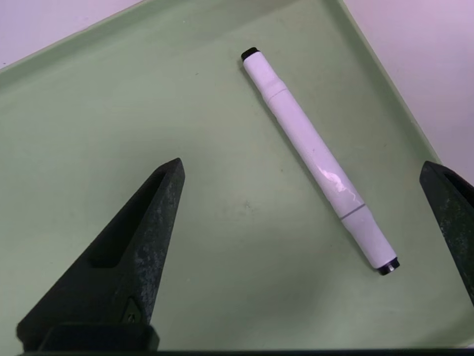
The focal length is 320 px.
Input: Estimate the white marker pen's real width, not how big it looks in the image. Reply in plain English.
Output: Just about 15 mm.
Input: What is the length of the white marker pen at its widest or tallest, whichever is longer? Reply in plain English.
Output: Probably 151 mm.
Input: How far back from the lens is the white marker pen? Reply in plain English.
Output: I'd estimate 170 mm.
